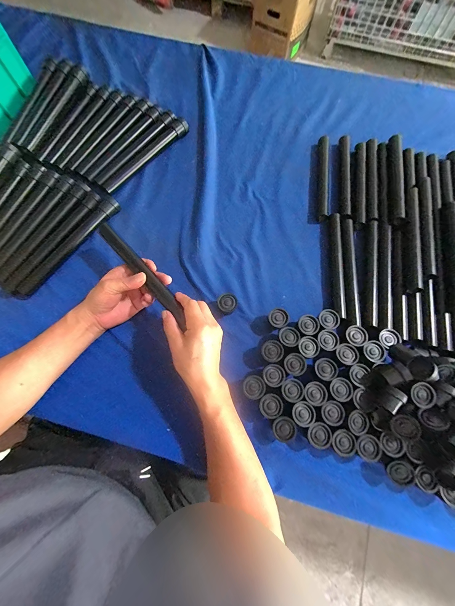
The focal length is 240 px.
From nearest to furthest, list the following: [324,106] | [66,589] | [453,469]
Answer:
[66,589]
[453,469]
[324,106]

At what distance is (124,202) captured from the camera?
0.512 metres

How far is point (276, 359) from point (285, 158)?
18.21 inches

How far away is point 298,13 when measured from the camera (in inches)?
51.85

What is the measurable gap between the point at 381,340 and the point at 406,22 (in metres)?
2.018

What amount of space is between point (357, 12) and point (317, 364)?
2.100m

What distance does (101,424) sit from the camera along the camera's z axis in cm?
41.6

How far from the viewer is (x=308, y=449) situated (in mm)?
379

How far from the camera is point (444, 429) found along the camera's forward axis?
0.333m

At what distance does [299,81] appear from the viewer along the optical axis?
629 mm

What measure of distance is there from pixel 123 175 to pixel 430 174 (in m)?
0.651

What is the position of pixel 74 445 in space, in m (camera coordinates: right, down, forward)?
(-0.274, 0.254, 0.428)

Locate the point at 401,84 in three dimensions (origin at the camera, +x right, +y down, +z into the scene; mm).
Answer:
(468, -588, 645)

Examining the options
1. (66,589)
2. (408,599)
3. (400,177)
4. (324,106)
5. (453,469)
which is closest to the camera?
(66,589)

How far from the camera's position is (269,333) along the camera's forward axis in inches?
17.06

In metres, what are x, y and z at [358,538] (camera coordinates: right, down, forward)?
(0.481, 0.865, 0.878)

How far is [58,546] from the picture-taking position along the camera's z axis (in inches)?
8.14

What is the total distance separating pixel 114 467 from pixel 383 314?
540mm

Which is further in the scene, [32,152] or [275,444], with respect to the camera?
[32,152]

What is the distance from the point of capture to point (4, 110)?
0.508 metres

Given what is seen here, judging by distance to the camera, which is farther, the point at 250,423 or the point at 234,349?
the point at 234,349

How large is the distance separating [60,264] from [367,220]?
0.604m
